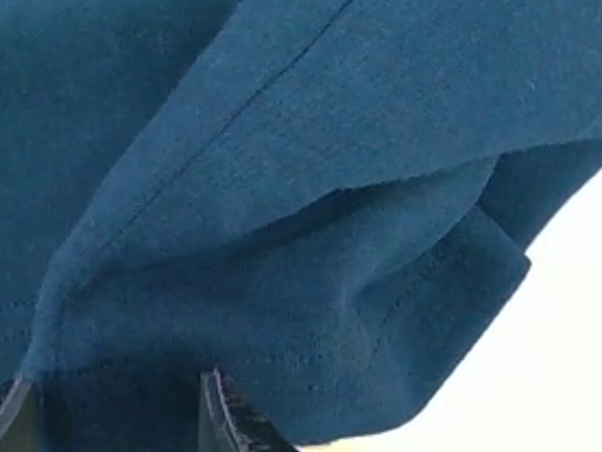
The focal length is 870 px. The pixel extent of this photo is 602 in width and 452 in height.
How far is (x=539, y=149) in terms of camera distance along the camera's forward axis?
177mm

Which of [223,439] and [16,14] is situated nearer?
[223,439]

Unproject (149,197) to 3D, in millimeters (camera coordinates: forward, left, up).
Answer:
(145, 26, 5)

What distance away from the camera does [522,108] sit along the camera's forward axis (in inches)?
6.13

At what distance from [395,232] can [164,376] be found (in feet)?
0.160

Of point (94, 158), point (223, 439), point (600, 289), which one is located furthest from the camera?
point (600, 289)

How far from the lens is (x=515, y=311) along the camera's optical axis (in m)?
0.199

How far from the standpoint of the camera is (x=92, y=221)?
14.7 cm

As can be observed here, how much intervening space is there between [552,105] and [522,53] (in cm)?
1.1

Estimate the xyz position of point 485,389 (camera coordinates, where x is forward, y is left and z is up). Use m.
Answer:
(0.202, -0.041, -0.037)

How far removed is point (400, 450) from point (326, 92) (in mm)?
95

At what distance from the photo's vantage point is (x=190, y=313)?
5.98 inches

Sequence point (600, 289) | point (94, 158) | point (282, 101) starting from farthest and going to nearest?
point (600, 289), point (94, 158), point (282, 101)

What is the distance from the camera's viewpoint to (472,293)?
0.176 meters

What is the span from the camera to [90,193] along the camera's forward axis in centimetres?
17.0

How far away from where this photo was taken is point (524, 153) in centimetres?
17.7

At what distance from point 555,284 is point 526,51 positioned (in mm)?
64

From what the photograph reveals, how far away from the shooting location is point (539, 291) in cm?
19.9

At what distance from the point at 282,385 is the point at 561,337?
0.075 m

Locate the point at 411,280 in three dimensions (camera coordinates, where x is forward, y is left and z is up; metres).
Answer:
(0.173, -0.021, -0.011)

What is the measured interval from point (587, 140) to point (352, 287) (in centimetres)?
5.5

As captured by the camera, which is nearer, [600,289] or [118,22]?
[118,22]

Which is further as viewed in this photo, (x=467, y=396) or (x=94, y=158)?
(x=467, y=396)
